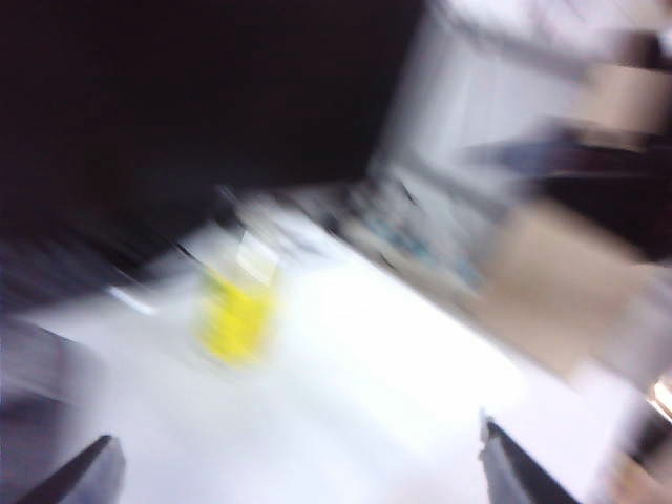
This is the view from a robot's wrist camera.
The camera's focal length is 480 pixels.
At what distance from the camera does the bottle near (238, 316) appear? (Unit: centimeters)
40.7
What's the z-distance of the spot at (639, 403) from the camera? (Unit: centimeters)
65.0
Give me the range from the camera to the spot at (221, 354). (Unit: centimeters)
45.8
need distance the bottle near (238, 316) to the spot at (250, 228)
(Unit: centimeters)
31.0
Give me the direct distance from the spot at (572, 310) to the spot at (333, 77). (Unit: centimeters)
45.2
